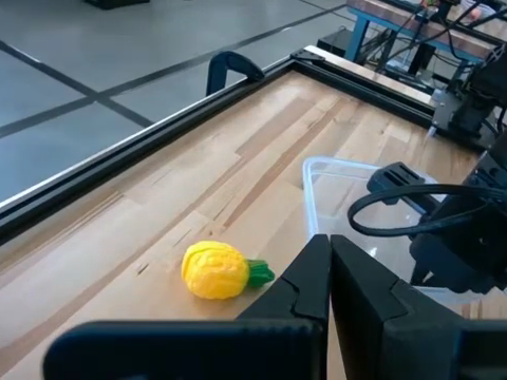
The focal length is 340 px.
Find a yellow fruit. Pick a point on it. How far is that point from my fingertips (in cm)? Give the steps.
Where the fingertips would meet: at (335, 253), depth: about 11.0 cm
Yellow fruit: at (214, 265), depth: about 27.9 cm
Forward = object depth - fingertip depth = 27.9 - 11.0 = 16.9 cm
Right of the fingertips: about -8.2 cm
Down from the fingertips: about 4.0 cm
Straight-line distance = sqrt(forward^2 + right^2 + down^2) = sqrt(16.9^2 + (-8.2)^2 + 4.0^2) = 19.2 cm
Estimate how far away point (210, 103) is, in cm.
51.4
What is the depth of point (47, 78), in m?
2.093
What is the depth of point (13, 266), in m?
0.276
